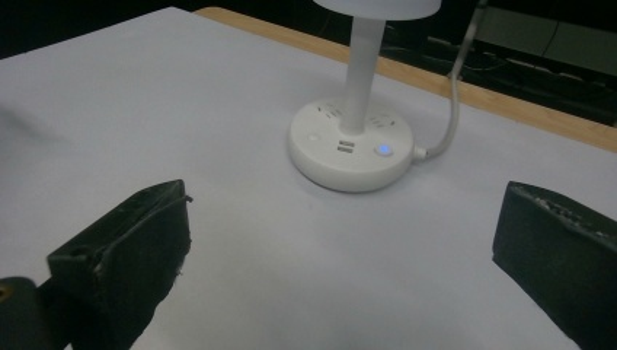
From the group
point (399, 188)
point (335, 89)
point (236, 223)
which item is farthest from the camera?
point (335, 89)

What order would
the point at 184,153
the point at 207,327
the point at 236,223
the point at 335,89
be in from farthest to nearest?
the point at 335,89, the point at 184,153, the point at 236,223, the point at 207,327

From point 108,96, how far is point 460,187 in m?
0.397

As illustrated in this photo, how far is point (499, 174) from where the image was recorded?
0.999ft

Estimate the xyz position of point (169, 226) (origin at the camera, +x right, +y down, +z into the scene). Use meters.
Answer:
(-0.033, 0.013, 0.076)

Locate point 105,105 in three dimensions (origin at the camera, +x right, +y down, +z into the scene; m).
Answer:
(-0.230, -0.078, 0.357)

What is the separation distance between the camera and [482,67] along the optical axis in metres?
1.591

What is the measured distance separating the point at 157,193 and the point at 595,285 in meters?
0.098

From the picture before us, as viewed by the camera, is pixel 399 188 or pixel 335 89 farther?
pixel 335 89

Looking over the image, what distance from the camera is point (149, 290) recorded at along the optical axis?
6.9cm

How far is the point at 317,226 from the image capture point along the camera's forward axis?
25.3cm

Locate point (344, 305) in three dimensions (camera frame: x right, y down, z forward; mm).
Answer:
(24, 87, 209)

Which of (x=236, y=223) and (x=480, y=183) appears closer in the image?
(x=236, y=223)

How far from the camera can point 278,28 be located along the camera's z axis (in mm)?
584

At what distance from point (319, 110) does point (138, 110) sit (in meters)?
0.205

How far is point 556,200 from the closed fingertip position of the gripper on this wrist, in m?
0.063

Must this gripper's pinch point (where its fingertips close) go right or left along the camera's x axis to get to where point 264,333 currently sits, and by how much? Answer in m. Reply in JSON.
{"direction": "left", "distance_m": 0.036}

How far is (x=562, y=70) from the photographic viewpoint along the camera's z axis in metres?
1.467

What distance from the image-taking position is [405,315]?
206 millimetres

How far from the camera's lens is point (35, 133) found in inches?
12.51

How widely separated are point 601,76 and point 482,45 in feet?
1.724

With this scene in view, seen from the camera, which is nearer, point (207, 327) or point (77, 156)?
point (207, 327)

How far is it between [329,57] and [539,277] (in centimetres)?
46.0

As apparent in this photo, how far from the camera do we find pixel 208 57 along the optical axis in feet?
1.471

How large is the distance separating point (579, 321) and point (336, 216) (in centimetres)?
19.8

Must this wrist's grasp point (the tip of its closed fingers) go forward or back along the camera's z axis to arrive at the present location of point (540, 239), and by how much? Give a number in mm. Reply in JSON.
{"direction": "back", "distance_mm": 38}

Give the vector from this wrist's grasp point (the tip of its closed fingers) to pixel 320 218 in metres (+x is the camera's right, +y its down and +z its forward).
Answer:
(0.002, 0.029, 0.147)
